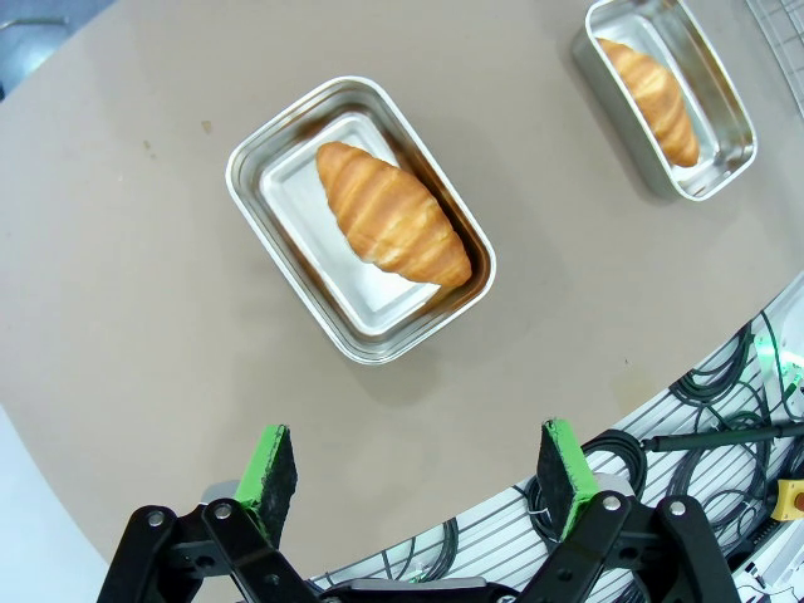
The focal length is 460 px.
Q: Give me a length estimate for the golden croissant at <392, 220>. Report lengths in cm.
A: around 12.0 centimeters
Q: need width of the golden croissant at <392, 220>
Report lengths in cm.
A: Somewhere near 6.8 centimeters.
Q: If I'm looking through this camera, how far away is the golden croissant at <392, 220>? Report lengths in cm.
A: The camera is 31.1 centimeters from the golden croissant at <392, 220>.
